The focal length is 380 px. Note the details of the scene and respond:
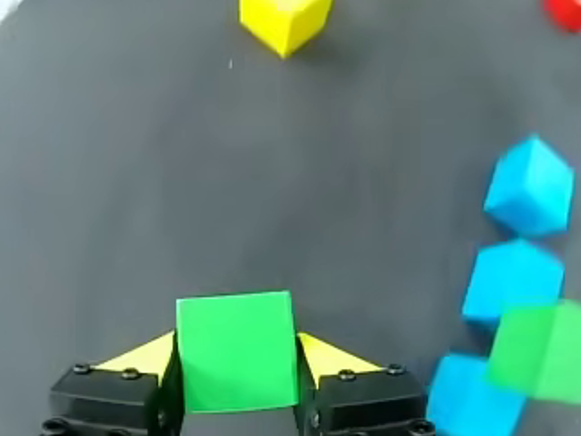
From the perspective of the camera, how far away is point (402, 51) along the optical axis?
178mm

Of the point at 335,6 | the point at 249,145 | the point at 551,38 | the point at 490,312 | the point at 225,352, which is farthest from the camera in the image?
the point at 551,38

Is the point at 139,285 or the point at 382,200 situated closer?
the point at 139,285

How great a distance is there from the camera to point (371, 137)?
0.534 ft

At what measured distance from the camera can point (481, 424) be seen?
0.363 feet

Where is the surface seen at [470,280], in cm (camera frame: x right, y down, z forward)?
(8.0, 2.8, 15.4)

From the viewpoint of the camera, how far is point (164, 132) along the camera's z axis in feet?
0.497

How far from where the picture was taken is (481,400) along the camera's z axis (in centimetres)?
11.3

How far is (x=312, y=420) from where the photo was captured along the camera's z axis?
7.2cm

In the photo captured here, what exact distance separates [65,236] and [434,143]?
0.167 metres

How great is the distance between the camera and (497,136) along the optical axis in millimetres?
174

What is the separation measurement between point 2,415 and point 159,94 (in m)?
0.163

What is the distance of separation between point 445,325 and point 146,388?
125 mm

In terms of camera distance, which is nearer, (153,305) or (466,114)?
(153,305)

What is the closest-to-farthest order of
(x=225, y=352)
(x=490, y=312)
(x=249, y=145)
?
(x=225, y=352) < (x=490, y=312) < (x=249, y=145)

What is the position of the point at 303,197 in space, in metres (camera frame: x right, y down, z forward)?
(0.005, -0.008, 0.153)

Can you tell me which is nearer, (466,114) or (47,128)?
(47,128)

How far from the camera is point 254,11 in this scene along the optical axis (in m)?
0.152

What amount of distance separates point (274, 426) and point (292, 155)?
0.356ft

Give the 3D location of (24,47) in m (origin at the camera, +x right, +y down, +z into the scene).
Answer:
(-0.142, -0.091, 0.153)

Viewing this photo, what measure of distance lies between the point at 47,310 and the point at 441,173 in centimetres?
18.0

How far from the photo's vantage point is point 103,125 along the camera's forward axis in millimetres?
149

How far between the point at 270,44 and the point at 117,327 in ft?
0.459
